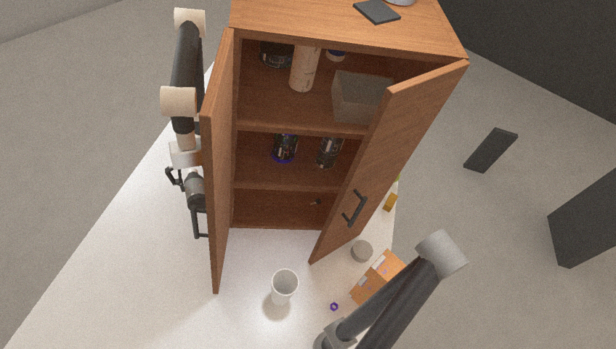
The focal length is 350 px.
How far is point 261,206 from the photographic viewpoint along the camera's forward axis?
3.508 ft

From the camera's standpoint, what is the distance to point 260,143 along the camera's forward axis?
0.95 meters

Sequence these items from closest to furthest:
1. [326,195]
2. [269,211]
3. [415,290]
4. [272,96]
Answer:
[415,290] → [272,96] → [269,211] → [326,195]

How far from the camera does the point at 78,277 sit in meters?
0.87

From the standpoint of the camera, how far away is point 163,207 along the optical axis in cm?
102.4

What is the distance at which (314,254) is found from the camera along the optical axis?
94.7cm

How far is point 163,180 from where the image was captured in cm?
107.7

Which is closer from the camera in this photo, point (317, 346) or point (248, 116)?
point (248, 116)

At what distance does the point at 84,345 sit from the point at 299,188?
596 mm

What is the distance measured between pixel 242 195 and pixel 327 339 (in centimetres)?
48.4

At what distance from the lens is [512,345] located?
1.94 m

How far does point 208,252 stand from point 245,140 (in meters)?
0.32

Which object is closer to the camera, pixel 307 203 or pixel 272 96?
pixel 272 96

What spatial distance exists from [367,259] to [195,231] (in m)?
0.53

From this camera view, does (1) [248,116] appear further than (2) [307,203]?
No

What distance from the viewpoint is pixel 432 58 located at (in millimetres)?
600

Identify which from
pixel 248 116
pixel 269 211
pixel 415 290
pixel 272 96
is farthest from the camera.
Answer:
pixel 269 211

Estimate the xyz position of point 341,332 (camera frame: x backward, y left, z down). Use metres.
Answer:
(-0.729, -0.070, 0.325)

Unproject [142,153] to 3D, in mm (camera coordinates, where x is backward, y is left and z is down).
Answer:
(-2240, 1051, -131)

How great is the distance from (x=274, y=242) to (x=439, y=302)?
1405 mm

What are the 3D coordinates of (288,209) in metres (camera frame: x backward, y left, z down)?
(-1.079, 0.059, 0.107)

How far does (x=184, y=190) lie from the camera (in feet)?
3.06

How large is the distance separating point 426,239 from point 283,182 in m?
0.44
